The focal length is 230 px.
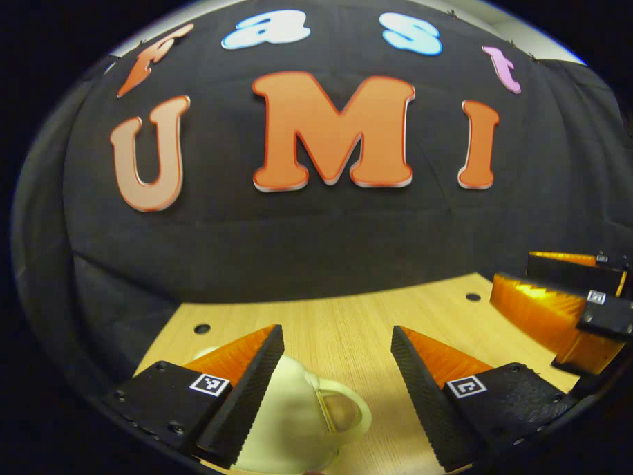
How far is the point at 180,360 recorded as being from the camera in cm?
37.6

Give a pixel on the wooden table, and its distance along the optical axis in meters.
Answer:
(340, 328), 0.503 meters

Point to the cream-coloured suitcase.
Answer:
[291,430]

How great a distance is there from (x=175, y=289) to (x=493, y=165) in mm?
1052

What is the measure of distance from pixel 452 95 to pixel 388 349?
2.390ft

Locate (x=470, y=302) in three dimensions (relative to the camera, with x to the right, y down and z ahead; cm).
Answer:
(44.1, 21.7, 49.5)

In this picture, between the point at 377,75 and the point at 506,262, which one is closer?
the point at 377,75

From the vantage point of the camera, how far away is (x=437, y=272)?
60.2cm

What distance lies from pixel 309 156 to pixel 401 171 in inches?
8.27

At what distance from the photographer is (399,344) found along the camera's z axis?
0.391 feet

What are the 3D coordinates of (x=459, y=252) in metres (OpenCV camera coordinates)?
(0.448, 0.052, 0.580)

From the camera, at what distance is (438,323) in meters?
0.45

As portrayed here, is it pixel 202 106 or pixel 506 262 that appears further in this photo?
pixel 506 262

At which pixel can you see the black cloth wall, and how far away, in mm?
(340, 243), 536 mm

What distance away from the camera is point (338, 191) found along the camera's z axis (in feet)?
1.56

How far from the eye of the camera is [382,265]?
57.6cm

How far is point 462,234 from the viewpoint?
0.55 meters

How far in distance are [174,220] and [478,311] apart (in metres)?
0.84

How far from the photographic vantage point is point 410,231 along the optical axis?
528 mm

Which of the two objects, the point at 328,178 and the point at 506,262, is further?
the point at 506,262
